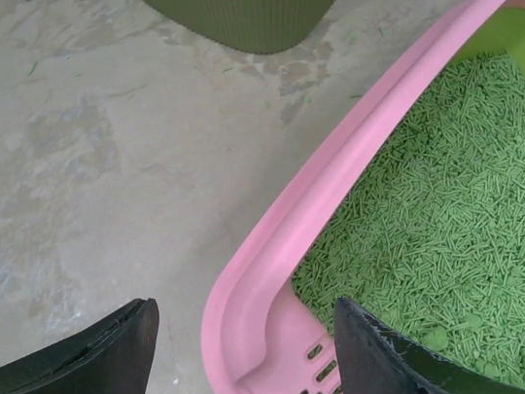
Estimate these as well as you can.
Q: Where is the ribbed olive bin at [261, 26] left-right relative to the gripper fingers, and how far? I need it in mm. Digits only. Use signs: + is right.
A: 4
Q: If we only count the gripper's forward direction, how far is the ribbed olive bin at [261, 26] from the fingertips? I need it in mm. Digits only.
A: 283
